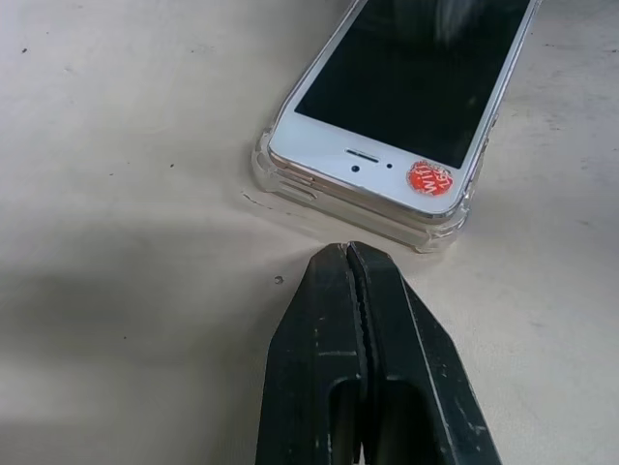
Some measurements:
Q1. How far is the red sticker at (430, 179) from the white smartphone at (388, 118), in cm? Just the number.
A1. 2.3

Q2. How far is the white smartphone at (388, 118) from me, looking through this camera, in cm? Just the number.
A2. 11.1

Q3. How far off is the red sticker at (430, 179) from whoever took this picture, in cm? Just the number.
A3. 10.1

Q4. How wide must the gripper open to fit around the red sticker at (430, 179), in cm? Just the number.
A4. 1.2

